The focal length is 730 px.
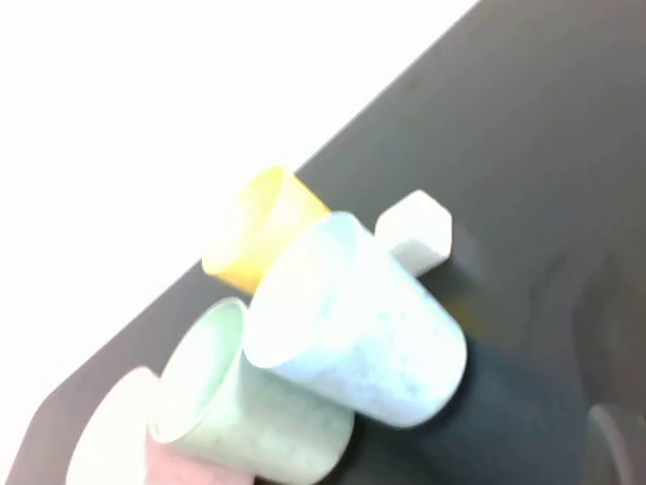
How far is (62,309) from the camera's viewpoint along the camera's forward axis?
2.586 feet

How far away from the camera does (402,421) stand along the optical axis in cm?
32.1

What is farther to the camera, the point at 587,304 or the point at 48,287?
the point at 48,287

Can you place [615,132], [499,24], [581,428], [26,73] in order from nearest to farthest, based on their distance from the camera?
[581,428] < [615,132] < [499,24] < [26,73]

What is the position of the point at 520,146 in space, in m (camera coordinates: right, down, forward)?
(0.103, -0.050, 0.379)

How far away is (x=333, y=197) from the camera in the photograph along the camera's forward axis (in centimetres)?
51.9

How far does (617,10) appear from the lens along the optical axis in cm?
37.8

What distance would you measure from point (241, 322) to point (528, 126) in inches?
7.10

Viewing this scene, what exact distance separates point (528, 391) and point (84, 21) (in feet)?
1.514

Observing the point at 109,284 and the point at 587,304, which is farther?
the point at 109,284

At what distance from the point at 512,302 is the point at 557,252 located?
0.096 ft

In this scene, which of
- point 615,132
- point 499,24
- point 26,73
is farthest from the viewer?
point 26,73

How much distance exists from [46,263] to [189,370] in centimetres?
43.5

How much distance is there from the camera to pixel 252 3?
1.865ft

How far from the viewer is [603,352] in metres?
0.269

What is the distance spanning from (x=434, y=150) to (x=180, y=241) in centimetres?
34.9

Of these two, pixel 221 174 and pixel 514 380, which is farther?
pixel 221 174

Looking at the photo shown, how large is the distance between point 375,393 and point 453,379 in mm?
36

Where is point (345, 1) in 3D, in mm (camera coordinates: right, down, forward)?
(17, -185, 565)

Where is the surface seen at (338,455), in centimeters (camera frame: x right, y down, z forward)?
(0.7, 10.2, 34.8)

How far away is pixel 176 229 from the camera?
2.336 ft

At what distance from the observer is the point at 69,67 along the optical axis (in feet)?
1.996

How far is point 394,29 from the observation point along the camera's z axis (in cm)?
57.6
